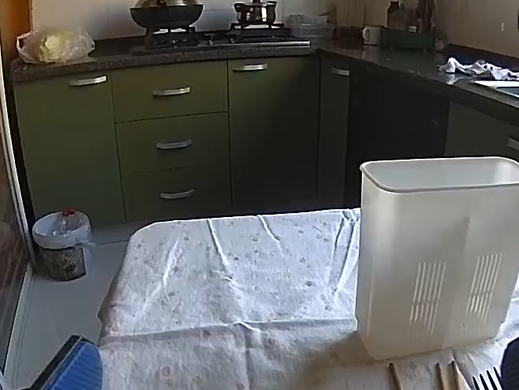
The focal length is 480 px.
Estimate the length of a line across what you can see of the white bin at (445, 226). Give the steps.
Actual span ~ 16.4 cm
Edges: (445, 347), (452, 158)
Apparent span = sqrt((452 - 445)**2 + (347 - 158)**2) = 189 px
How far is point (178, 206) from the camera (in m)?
2.063
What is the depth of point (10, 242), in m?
1.515
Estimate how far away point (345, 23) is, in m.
2.469
